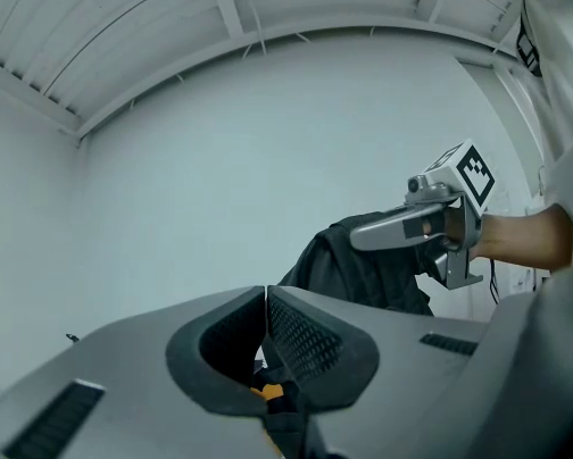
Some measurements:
### How far is the spot at (117, 192) from me, looking through this camera in cm?
Roughly 105.6 cm

### depth of the spot at (208, 224)
[cm]
Roughly 99.7 cm

### Compute the depth of the spot at (396, 157) in camera coordinates. [cm]
Roughly 96.1 cm

### distance the spot at (139, 277) and the spot at (117, 192)
[cm]
Roughly 77.6 cm

### Say the depth of the spot at (127, 89). [cm]
Roughly 88.2 cm

### Judge whether the spot at (113, 260) lies more than 200 cm away from the camera. Answer yes or no.
No

